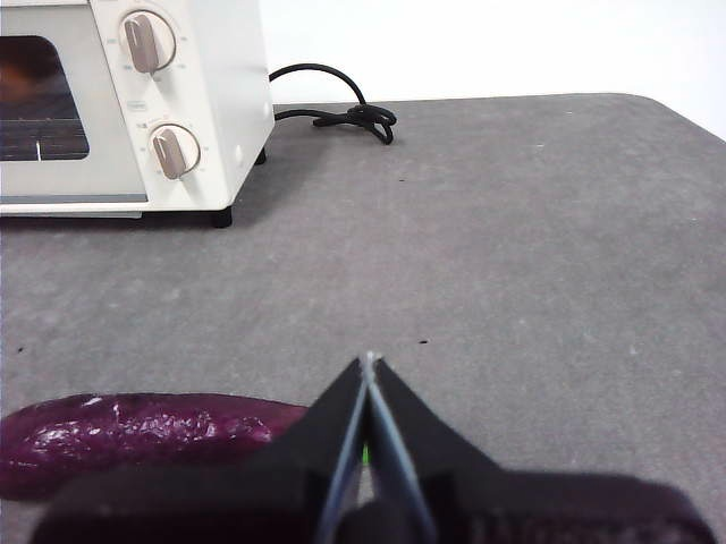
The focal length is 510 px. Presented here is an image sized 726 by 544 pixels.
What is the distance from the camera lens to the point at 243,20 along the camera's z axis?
1.500ft

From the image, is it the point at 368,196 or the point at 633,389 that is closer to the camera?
the point at 633,389

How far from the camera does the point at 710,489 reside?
0.231 meters

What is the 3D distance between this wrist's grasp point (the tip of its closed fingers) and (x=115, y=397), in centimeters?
15.9

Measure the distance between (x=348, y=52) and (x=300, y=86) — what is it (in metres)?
0.087

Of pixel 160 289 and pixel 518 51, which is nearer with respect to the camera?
pixel 160 289

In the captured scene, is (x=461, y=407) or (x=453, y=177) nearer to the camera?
(x=461, y=407)

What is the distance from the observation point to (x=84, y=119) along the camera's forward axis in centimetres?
37.3

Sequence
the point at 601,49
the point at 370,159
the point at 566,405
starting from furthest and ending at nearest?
the point at 601,49
the point at 370,159
the point at 566,405

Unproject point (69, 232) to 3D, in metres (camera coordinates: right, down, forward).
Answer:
(-0.258, -0.032, 0.438)

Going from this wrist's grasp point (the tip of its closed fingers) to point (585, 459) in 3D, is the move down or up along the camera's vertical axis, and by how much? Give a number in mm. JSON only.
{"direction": "down", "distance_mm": 65}

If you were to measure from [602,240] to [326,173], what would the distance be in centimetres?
27.7

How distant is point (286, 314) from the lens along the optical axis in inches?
13.48

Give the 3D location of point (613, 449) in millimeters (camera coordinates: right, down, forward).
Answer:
(117, 87, 251)

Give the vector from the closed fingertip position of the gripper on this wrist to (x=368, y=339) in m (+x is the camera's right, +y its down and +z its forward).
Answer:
(-0.002, 0.017, 0.187)

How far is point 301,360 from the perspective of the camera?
1.003 ft

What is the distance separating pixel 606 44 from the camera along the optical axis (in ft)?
2.387

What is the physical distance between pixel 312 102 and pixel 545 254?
0.493 meters

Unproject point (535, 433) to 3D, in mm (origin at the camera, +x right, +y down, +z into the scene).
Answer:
(83, 83, 260)

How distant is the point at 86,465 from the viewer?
0.216 meters

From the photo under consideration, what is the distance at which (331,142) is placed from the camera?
62.0 centimetres

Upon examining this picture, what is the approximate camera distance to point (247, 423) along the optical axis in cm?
22.9

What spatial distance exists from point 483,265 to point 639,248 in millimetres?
125

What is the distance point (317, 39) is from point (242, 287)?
0.484 meters

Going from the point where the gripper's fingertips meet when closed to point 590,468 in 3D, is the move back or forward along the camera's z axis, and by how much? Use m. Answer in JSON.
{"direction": "forward", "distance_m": 0.108}

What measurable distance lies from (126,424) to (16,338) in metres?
0.161

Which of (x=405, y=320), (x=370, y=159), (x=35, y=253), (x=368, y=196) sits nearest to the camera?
(x=405, y=320)
